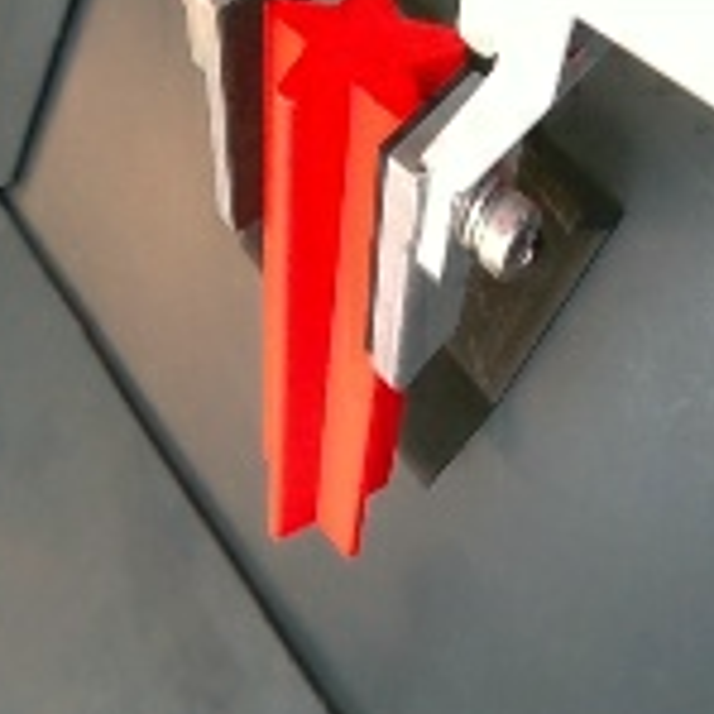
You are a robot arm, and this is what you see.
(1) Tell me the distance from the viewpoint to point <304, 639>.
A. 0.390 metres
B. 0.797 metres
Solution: A
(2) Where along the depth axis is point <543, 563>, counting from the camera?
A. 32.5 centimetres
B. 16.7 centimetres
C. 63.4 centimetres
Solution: A
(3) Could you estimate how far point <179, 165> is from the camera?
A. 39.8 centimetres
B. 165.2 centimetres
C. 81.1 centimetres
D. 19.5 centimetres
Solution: A
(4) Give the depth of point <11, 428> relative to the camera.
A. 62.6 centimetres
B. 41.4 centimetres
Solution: B
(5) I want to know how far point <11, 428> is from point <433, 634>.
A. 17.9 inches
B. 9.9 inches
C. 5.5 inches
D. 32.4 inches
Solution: B
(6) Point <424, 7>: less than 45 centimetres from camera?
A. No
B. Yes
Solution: B
